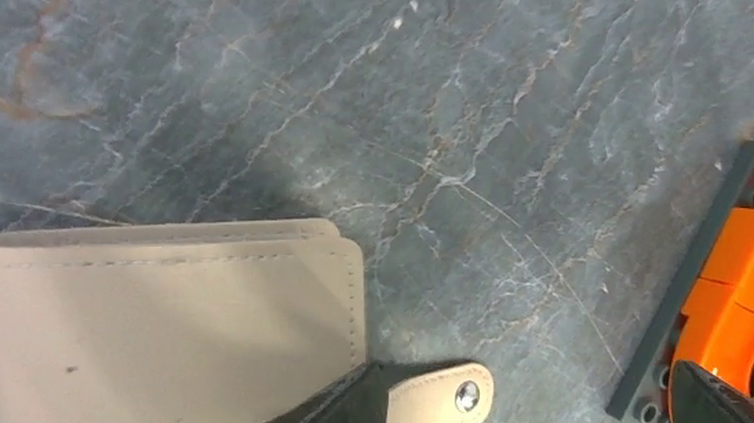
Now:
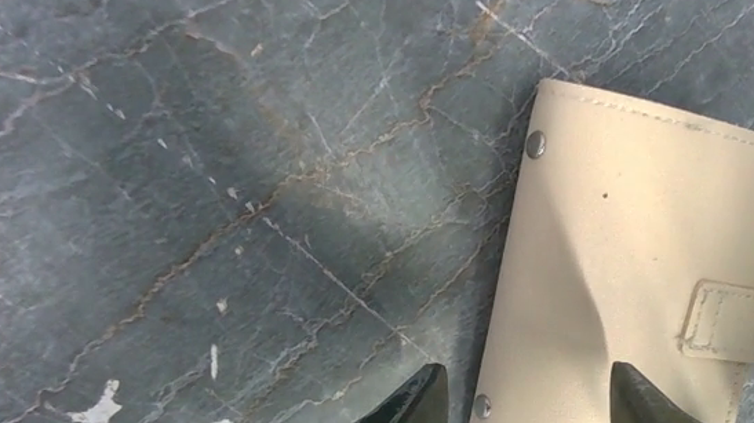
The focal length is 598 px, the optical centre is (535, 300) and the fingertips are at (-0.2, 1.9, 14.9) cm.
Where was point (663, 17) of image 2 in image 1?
[197, 106]
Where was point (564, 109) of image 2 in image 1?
out of view
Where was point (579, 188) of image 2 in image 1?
[29, 370]
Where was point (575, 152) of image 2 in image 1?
[5, 327]
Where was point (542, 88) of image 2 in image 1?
out of view
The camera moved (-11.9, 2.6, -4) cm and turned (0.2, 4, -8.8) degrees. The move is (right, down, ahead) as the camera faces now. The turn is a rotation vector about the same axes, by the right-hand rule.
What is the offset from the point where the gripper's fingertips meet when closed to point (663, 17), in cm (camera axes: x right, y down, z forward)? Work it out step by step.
Match in image 1: (197, 106)
Lens distortion: small
Corrected for the turn = (197, 106) rotated by (-0.2, -4, 8.8) degrees = (176, 46)
Shift in x = 176 - 663 = -487 px
Pixels from centre = 176 - 535 = -359 px
Depth = (focal length * move right - pixels from centre * move ahead) / shift = (598 * (-11.9) - (-359) * (-4)) / (-487) = (-7116.2 - 1436) / (-487) = -8552.2 / (-487) = 17.6 cm
Right of the camera = (x - centre x) * depth / focal length = (663 - 535) * 17.6 / 598 = 3.8 cm
Down from the camera = (y - centre y) * depth / focal length = (17 - 300) * 17.6 / 598 = -8.3 cm
From the fingertips = (right, down, depth) - fingertips = (3.8, -8.3, 17.6) - (-0.2, 1.9, 14.9) = (4.0, -10.2, 2.7) cm
Between the fingers? no
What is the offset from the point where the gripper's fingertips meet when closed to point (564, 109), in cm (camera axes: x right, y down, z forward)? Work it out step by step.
Match in image 1: out of view, so can't triangulate
Depth by eye ≈ 14.6 cm
Right of the camera = (x - centre x) * depth / focal length = (564 - 535) * 14.6 / 598 = 0.7 cm
Down from the camera = (y - centre y) * depth / focal length = (109 - 300) * 14.6 / 598 = -4.7 cm
From the fingertips = (right, down, depth) - fingertips = (0.7, -4.7, 14.6) - (-0.2, 1.9, 14.9) = (0.9, -6.6, -0.3) cm
Between the fingers? no
